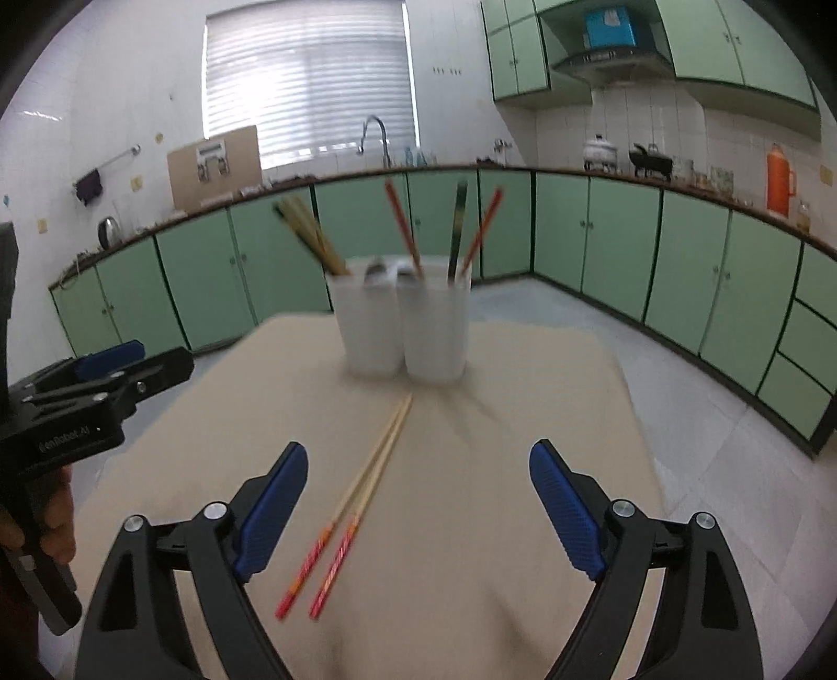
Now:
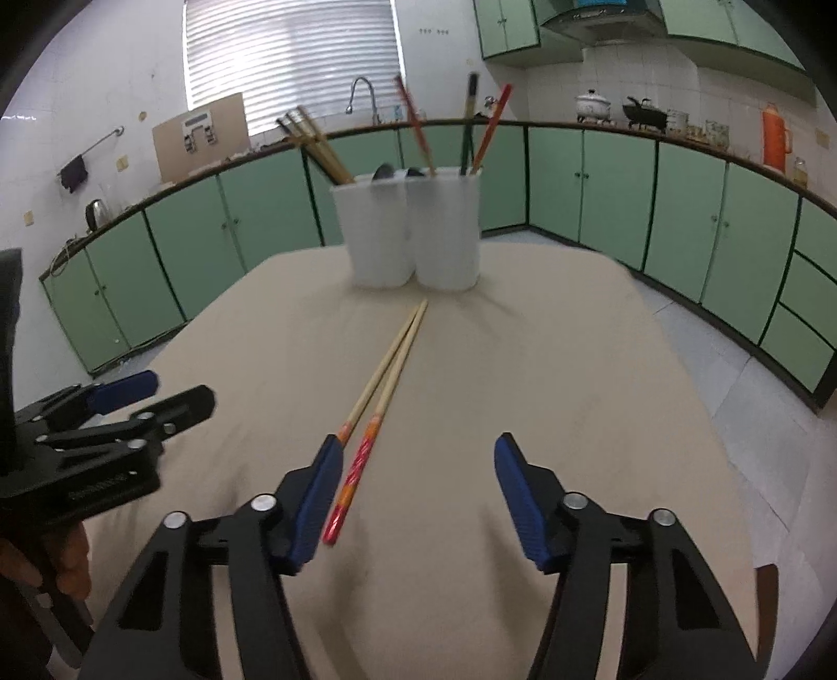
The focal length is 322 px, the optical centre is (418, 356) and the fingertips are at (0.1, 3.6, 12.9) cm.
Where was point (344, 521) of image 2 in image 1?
[326, 603]
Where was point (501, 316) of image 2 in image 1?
[482, 419]
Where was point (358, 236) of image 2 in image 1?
[351, 327]
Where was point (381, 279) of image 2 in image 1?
[372, 367]
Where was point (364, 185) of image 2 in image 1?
[358, 284]
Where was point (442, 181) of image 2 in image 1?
[430, 289]
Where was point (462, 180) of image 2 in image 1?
[449, 289]
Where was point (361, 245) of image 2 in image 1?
[354, 335]
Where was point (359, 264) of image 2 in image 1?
[351, 353]
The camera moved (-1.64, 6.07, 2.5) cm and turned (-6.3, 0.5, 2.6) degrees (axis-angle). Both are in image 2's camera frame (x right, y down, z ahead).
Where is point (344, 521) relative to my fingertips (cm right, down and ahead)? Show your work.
In image 1: (326, 603)
Lens distortion: too large to triangulate
Estimated depth ≈ 15.0 cm
Right of the camera ≈ -3.9 cm
Down from the camera ≈ 8.7 cm
From the fingertips = (right, down, depth) − fingertips = (-3.9, 8.7, 15.0) − (0.1, 3.6, 12.9) = (-4.0, 5.1, 2.1) cm
Is that point where the fingertips would close? no
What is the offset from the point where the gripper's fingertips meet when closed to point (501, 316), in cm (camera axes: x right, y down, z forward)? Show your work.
In image 1: (482, 419)
Lens distortion: small
With the camera's turn undone = (482, 419) rotated by (6.3, -0.5, -2.6) degrees = (480, 380)
Parallax in y = 380 − 316 = 64 px
Pixels from centre = 380 − 356 = 24 px
Depth = (focal length × move down − pixels from centre × move ahead) ÷ parallax = (322 × 6.07 − 24 × 2.5) ÷ 64 = (1954.54 − 60) ÷ 64 = 1894.54 ÷ 64 = 29.6 cm
Right of the camera ≈ 7.9 cm
Down from the camera ≈ -3.7 cm
From the fingertips = (right, down, depth) − fingertips = (7.9, -3.7, 29.6) − (0.1, 3.6, 12.9) = (7.8, -7.3, 16.7) cm
Is that point where the fingertips would close? no
